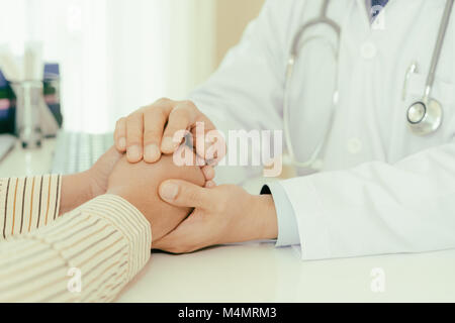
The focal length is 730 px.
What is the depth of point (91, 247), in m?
0.604
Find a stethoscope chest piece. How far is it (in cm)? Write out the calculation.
Pixel: (425, 116)
Edge pixels: (411, 129), (439, 103)
Span in pixels = √((439 − 411)² + (129 − 103)²) = 38 px
Real span ≈ 4.7 cm
Depth = focal length × real span / span in pixels = 730 × 4.7 / 38 = 90.3 cm
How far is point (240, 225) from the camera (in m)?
0.737
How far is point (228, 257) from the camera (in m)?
0.711
